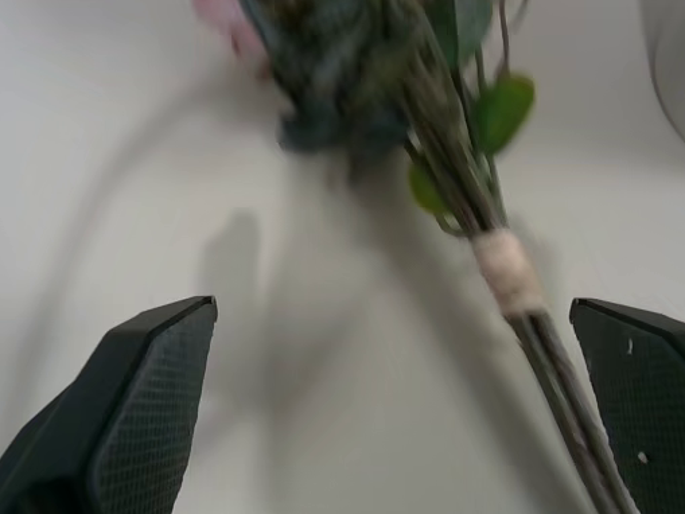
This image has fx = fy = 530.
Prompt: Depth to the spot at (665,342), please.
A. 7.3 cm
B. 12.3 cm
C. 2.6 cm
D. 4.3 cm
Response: A.

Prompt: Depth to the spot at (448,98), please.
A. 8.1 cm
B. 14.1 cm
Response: B.

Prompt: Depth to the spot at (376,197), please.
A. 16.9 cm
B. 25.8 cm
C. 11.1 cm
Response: A.

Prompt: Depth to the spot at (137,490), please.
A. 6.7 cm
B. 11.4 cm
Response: A.

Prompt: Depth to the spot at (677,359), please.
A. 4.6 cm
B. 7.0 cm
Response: B.

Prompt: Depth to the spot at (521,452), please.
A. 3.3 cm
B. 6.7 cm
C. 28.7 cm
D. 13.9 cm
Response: D.

